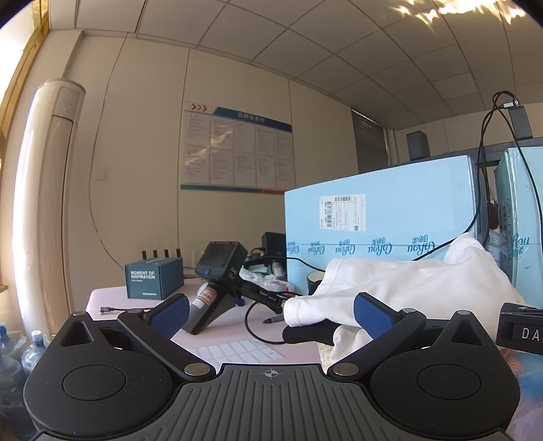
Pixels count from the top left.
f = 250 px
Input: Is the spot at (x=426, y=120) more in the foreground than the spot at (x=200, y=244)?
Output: no
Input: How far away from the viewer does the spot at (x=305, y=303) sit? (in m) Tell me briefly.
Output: Its depth is about 0.23m.
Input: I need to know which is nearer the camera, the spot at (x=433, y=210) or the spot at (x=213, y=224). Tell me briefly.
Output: The spot at (x=433, y=210).
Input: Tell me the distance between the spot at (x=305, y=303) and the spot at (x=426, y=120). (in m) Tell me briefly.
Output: The distance is about 4.39m.
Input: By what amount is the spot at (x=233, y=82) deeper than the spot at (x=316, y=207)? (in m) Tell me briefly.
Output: 1.54m behind.
